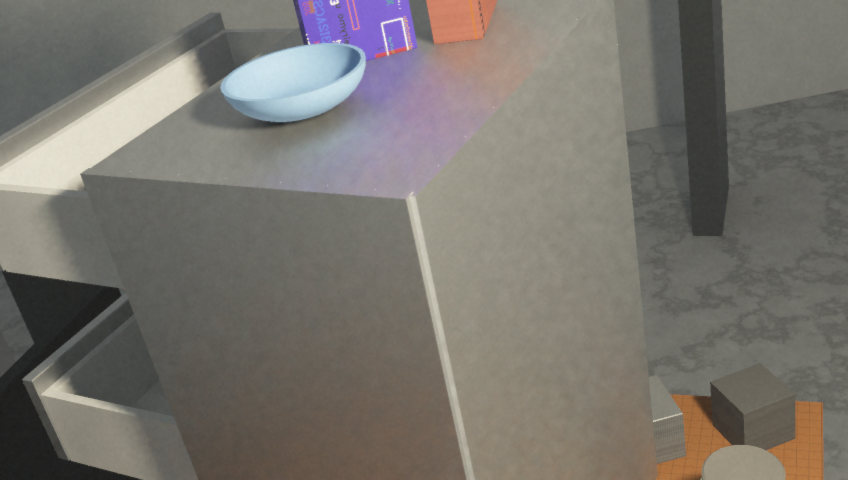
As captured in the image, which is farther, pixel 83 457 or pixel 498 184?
pixel 83 457

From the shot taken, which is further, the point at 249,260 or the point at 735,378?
the point at 735,378

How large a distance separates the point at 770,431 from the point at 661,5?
2.422 meters

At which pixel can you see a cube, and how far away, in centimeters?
[753, 408], 100.4 centimeters

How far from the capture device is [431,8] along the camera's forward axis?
2.400ft

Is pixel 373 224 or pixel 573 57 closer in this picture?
pixel 373 224

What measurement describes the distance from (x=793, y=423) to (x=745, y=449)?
0.512 feet

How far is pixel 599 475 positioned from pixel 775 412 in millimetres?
250

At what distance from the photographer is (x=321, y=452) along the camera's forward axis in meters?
0.693

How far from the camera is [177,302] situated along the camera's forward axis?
679mm

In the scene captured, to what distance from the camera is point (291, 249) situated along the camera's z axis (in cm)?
60.2

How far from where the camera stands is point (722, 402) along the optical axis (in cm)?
103.7

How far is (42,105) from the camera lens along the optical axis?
10.648 ft

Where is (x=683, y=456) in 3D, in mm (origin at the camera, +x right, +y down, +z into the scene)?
(263, 219, 1045)

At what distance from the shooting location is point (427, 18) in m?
0.802

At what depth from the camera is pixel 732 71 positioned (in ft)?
10.991

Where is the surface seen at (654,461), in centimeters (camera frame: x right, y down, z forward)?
(22.7, 21.8, 101.5)

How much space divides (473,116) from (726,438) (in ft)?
1.923
